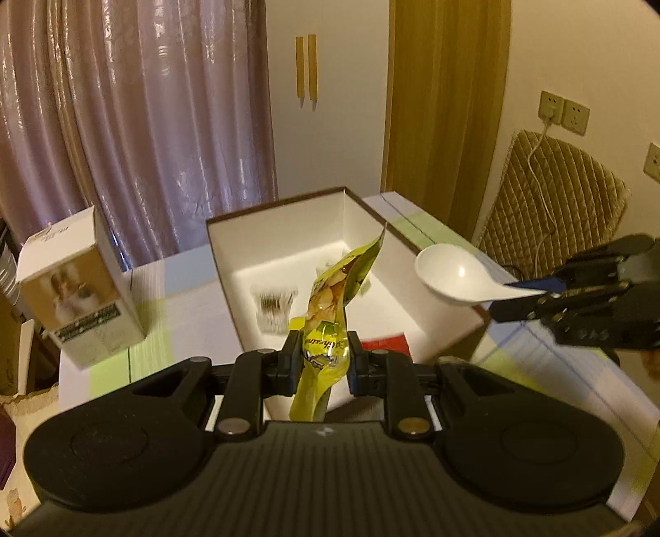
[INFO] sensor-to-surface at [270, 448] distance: 5.2 centimetres
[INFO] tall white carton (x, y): [78, 289]
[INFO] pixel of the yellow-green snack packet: [330, 305]
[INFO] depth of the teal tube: not found
